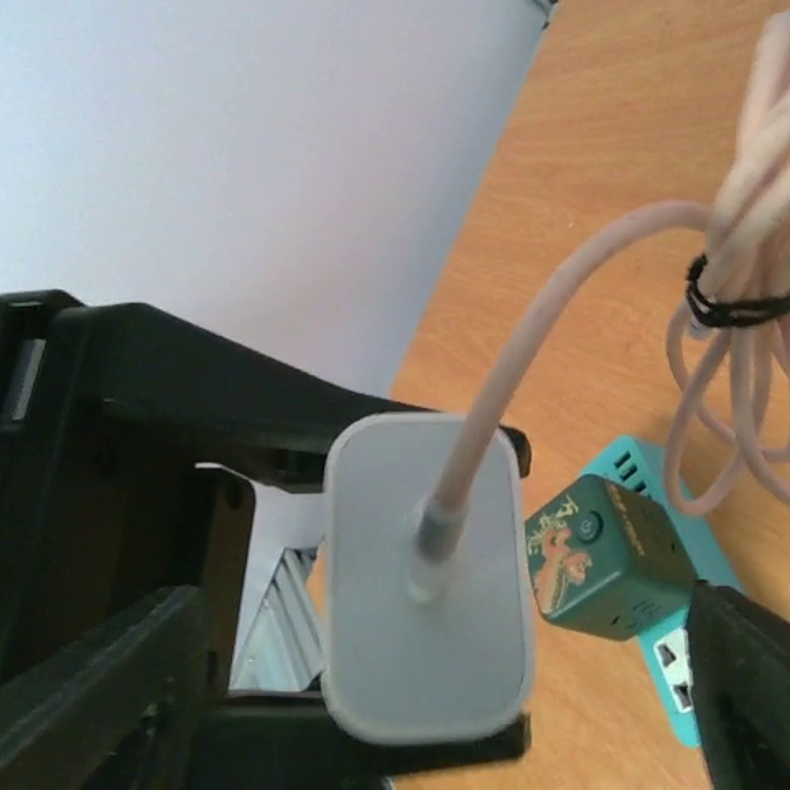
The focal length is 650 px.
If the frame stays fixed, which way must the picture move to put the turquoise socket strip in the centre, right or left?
left
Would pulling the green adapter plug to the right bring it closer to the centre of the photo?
no
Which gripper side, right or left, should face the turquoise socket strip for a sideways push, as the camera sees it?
right
